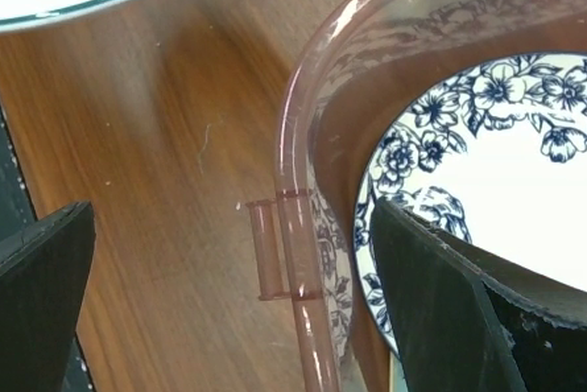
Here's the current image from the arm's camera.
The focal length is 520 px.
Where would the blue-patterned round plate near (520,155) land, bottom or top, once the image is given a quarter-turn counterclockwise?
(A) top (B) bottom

(A) top

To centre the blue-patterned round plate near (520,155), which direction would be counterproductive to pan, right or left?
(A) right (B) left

(B) left

